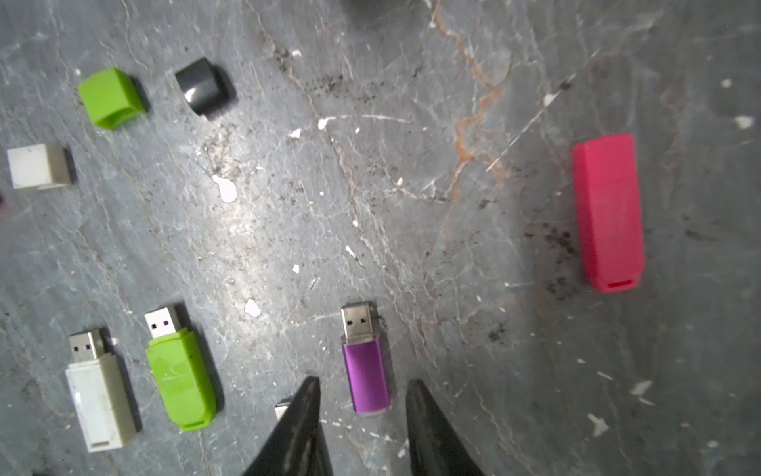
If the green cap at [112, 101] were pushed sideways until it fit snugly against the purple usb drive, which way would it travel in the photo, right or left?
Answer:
right
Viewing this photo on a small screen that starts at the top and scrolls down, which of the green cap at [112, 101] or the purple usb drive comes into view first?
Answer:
the green cap
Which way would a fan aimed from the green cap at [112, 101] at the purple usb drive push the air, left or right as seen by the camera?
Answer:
right
